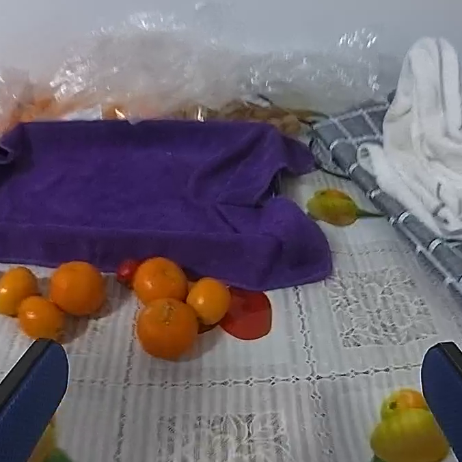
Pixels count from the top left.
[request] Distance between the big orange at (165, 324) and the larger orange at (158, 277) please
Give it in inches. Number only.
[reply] 1.6
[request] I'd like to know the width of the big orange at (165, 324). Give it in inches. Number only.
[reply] 1.6
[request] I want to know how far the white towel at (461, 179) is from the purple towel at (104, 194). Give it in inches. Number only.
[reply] 13.4
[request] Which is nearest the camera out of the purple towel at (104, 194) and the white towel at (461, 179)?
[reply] white towel
